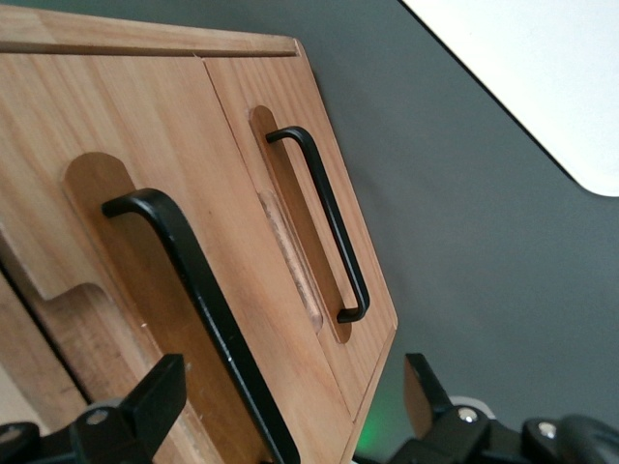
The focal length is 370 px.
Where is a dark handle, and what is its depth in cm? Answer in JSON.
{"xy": [151, 203], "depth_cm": 14.7}
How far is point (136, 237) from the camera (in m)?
0.17
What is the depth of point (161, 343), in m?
0.17
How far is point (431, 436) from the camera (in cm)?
8.7
